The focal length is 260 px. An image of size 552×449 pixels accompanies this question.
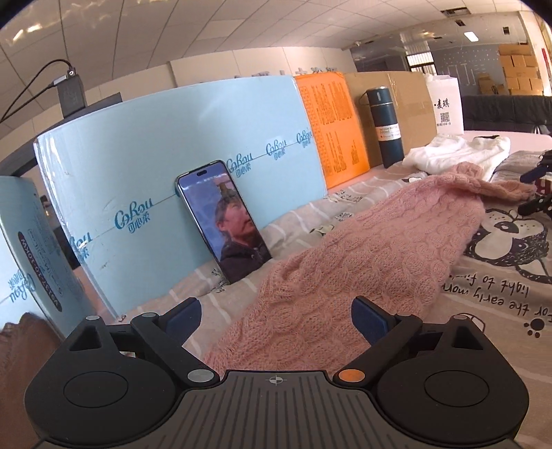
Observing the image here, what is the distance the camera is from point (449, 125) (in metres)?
0.843

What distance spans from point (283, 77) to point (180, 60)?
13.646 ft

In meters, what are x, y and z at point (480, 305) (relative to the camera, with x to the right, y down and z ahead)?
(0.171, 0.058, 0.163)

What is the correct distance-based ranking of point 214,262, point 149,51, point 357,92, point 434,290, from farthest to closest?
point 149,51, point 357,92, point 214,262, point 434,290

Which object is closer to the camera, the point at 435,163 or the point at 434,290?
the point at 434,290

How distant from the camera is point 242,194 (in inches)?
15.01

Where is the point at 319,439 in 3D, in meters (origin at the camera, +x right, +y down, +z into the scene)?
(0.008, 0.040, 0.039)

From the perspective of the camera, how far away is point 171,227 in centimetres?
30.6

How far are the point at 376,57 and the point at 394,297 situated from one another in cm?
690.6

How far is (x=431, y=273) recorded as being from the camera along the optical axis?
0.594ft

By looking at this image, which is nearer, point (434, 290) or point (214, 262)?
point (434, 290)

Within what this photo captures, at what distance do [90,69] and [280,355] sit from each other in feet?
12.617

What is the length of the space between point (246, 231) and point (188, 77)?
168.13 inches

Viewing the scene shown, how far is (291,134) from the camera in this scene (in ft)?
1.496

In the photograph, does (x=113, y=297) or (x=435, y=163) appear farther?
(x=435, y=163)

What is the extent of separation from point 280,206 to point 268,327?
10.84 inches

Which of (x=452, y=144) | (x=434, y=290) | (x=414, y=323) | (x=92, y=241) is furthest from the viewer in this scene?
(x=452, y=144)

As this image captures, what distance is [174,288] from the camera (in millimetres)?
305

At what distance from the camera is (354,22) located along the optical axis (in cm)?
333.5

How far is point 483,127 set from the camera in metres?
1.360

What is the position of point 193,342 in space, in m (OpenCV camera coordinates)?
(-0.085, 0.106, 0.236)

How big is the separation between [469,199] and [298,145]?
31.9 cm

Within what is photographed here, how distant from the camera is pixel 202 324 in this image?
255 millimetres
